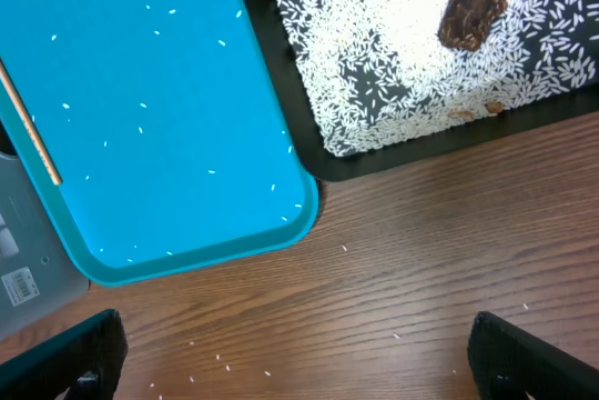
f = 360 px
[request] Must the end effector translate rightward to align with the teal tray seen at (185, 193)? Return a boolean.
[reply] false
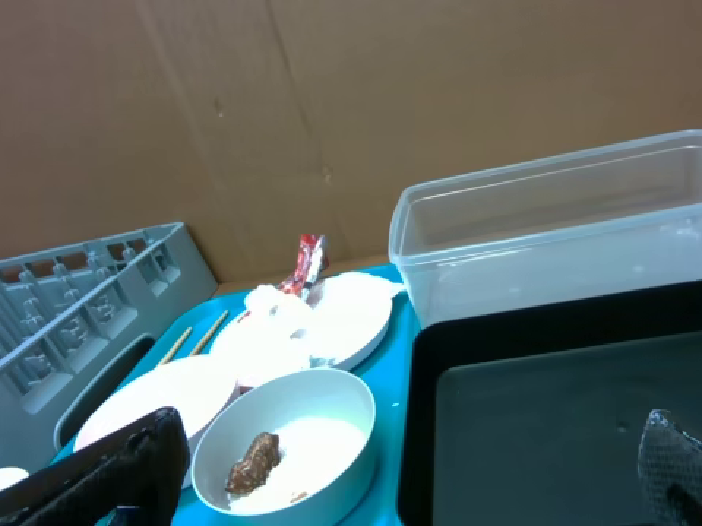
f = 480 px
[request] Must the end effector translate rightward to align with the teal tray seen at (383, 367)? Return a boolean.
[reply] false
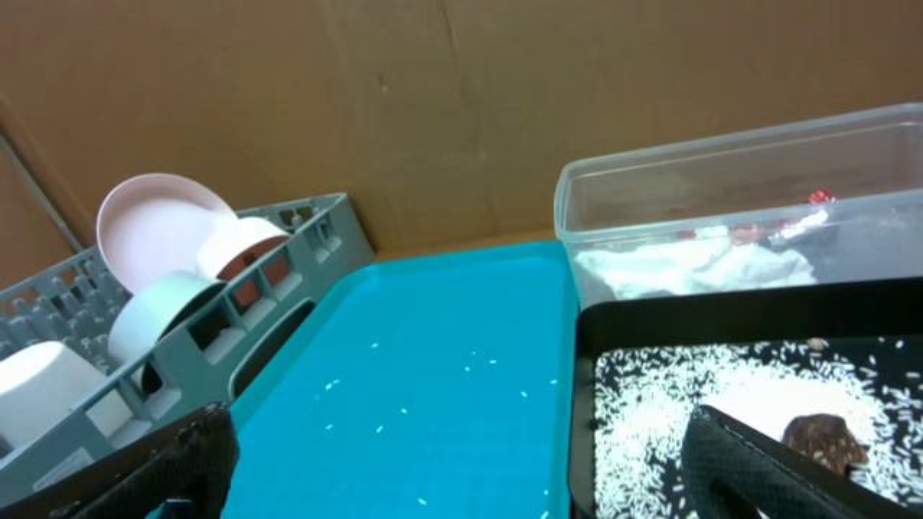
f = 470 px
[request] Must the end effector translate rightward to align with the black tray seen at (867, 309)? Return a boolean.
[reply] true
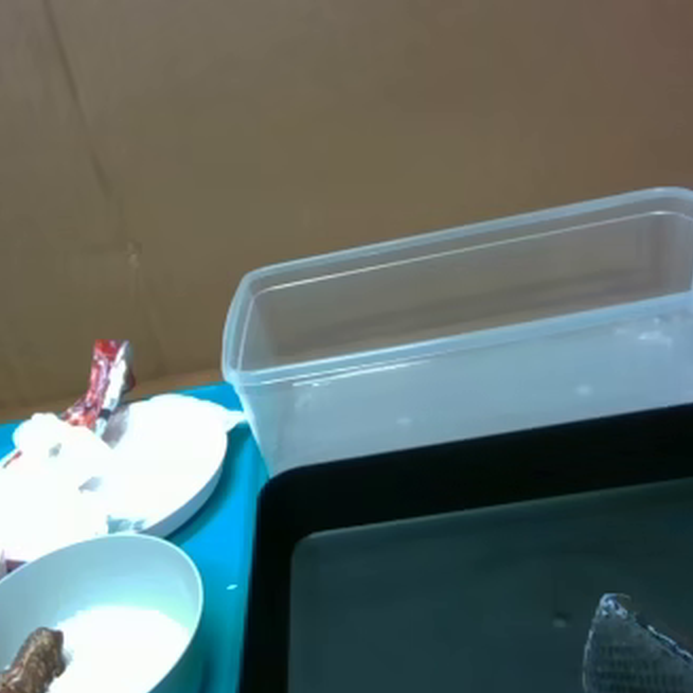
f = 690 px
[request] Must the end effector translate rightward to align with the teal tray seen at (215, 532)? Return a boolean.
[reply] false
